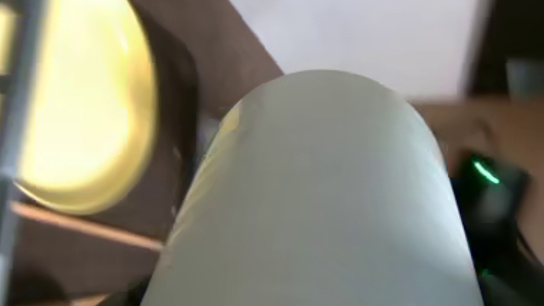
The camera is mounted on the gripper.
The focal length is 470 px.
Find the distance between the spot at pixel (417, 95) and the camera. It's 1010 millimeters away.
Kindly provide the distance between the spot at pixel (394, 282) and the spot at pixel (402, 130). About 45 millimeters apart.
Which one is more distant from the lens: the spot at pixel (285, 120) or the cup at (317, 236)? Farther: the spot at pixel (285, 120)
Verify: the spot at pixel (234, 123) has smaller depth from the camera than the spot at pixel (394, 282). No.
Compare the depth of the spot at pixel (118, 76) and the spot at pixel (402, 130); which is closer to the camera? The spot at pixel (402, 130), I think.
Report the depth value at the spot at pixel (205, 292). The camera is 73 millimeters from the spot at pixel (205, 292).
